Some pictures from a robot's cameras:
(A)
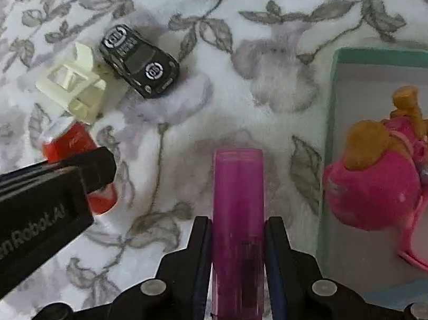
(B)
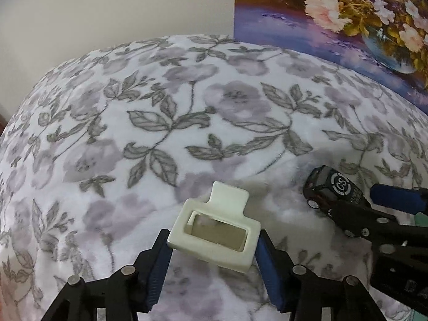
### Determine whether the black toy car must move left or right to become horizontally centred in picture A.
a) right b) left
a

